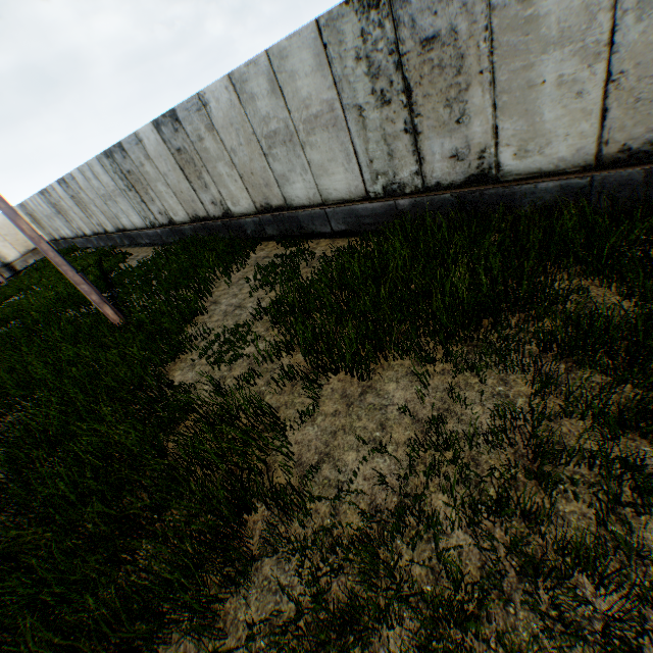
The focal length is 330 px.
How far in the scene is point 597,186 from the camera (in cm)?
455

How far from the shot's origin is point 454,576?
2.39 m

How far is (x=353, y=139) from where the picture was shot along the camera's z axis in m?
6.10

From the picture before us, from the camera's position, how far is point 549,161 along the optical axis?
15.4ft

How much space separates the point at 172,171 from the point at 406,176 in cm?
764

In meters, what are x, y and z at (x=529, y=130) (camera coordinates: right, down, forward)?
(2.84, -2.76, 4.58)

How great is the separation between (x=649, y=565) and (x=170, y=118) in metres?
11.3

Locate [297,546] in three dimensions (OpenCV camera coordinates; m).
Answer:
(-0.26, 1.95, 2.89)

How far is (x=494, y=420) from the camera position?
3.01 meters

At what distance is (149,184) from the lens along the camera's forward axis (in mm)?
11305

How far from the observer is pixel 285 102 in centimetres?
636

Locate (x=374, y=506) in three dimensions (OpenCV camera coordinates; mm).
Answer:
(458, 1703, 3088)

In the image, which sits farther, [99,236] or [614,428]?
[99,236]

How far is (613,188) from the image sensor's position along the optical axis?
4.47 metres

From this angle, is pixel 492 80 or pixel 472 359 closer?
pixel 472 359

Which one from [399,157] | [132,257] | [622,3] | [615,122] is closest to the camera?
[622,3]

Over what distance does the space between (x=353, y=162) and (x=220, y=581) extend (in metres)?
6.69

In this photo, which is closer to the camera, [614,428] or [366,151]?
[614,428]

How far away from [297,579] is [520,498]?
6.70 feet

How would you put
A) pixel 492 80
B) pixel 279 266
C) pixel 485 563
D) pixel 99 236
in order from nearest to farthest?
pixel 485 563, pixel 492 80, pixel 279 266, pixel 99 236

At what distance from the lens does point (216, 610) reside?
2.85 m

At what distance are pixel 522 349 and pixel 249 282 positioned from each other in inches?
243

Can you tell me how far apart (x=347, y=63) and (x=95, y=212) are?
52.1 ft
